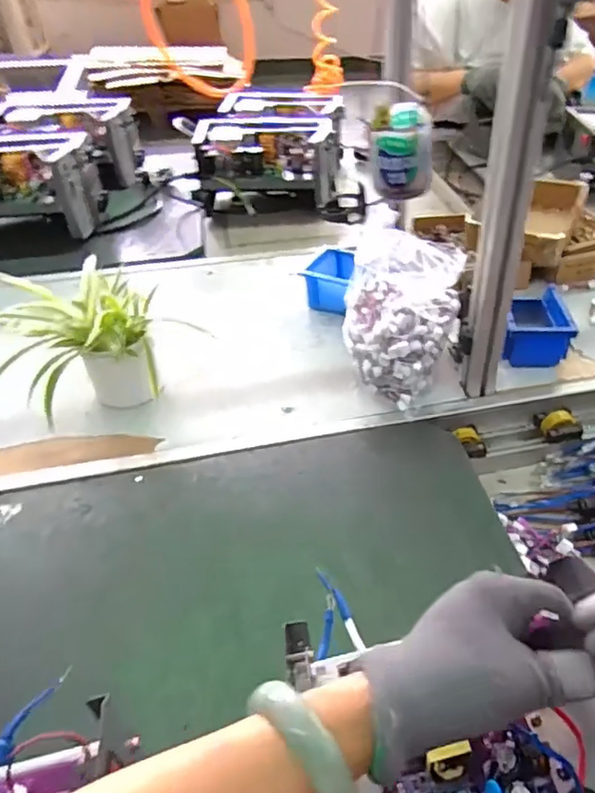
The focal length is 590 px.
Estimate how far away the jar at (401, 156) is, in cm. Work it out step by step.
Edges: (400, 102), (401, 200)
Physical span ≈ 9.6 cm
Span in pixels = √((401 − 400)² + (200 − 102)²) = 98 px
Depth = focal length × physical span / span in pixels = 590 × 9.6 / 98 = 57.8 cm
